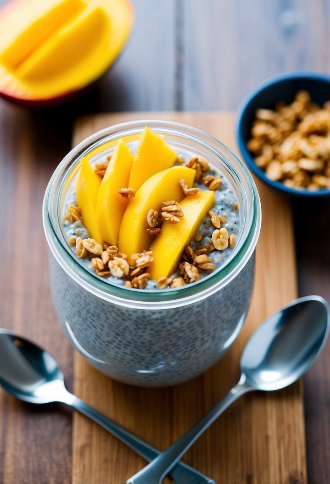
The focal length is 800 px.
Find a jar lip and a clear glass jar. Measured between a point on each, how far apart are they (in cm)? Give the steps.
Jar lip: at (153, 293), depth ≈ 30.9 cm
Clear glass jar: at (153, 315), depth ≈ 32.4 cm
Difference across the image ≈ 1.0 cm
Depth difference = 32.4 - 30.9 = 1.5 cm
Straight-line distance = √(difference across the image² + depth difference²) = √(1.0² + 1.5²) = 1.8 cm
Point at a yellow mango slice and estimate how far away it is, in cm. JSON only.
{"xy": [112, 195], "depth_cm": 32.7}
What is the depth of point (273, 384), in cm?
40.9
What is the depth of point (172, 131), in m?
0.366
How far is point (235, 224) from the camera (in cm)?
34.2
